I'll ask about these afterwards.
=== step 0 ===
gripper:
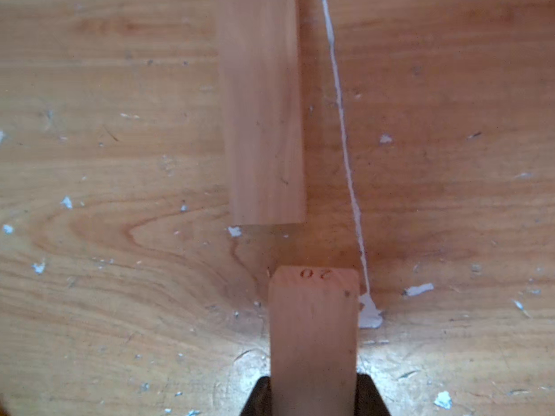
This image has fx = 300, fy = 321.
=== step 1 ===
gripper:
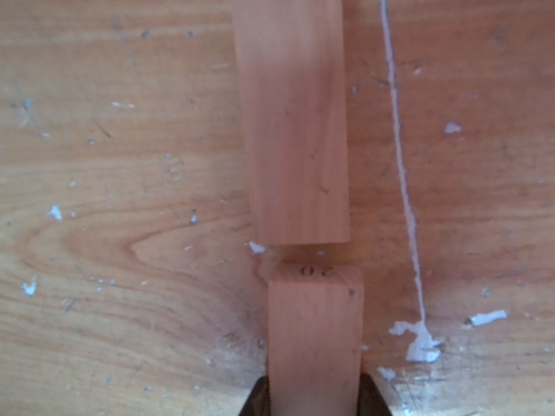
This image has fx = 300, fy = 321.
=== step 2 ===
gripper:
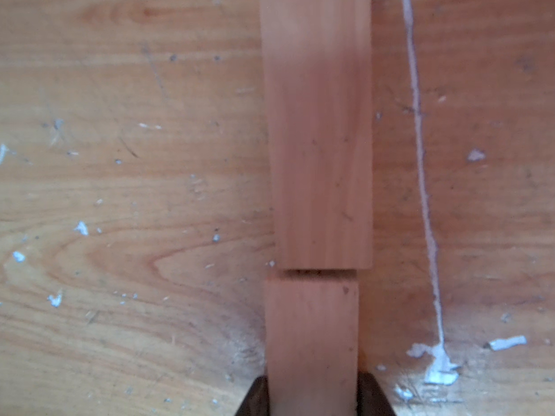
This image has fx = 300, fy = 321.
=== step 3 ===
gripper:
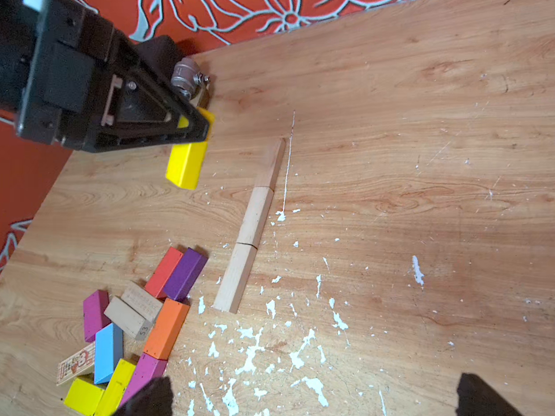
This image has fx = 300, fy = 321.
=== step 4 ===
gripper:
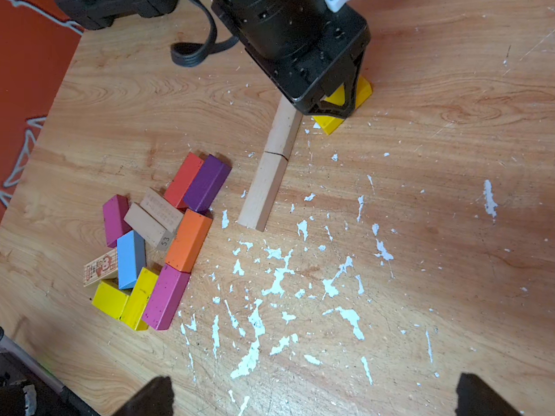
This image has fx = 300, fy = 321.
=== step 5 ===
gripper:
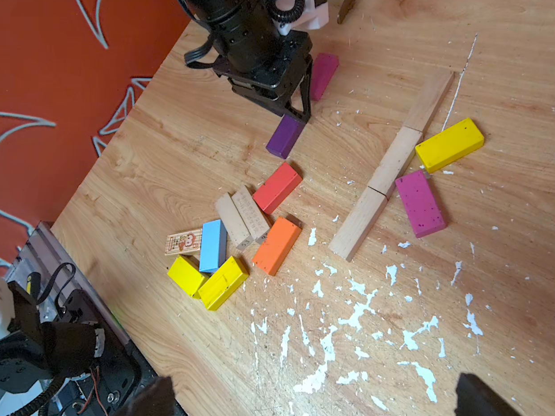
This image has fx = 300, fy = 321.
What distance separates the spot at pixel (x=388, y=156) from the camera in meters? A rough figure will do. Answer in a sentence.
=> From where the picture was taken, the spot at pixel (x=388, y=156) is about 0.32 m away.
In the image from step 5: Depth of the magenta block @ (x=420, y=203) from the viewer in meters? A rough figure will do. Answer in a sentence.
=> The range from the camera to the magenta block @ (x=420, y=203) is 0.28 m.
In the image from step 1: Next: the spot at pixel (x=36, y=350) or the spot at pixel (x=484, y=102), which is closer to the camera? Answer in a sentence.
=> Comparing the spot at pixel (x=36, y=350) and the spot at pixel (x=484, y=102), the smaller distance from the camera belongs to the spot at pixel (x=484, y=102).
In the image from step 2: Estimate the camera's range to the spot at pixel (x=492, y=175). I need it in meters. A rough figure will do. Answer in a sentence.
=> The image puts the spot at pixel (x=492, y=175) at a depth of 0.07 m.
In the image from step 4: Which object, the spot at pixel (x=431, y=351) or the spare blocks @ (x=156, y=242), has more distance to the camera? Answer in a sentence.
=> Between the spot at pixel (x=431, y=351) and the spare blocks @ (x=156, y=242), the more distant from the lens is the spare blocks @ (x=156, y=242).
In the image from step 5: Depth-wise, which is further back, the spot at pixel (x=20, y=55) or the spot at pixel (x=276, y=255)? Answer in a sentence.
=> Of the spot at pixel (x=20, y=55) and the spot at pixel (x=276, y=255), the one sitting further away is the spot at pixel (x=20, y=55).
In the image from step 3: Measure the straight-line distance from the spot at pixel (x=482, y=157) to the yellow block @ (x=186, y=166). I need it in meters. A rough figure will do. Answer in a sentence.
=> Taking depth into account, the spot at pixel (x=482, y=157) and the yellow block @ (x=186, y=166) are 0.30 m apart.
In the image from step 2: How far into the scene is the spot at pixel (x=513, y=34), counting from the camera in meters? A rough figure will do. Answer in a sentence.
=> In camera coordinates, the spot at pixel (x=513, y=34) has a depth of 0.07 m.
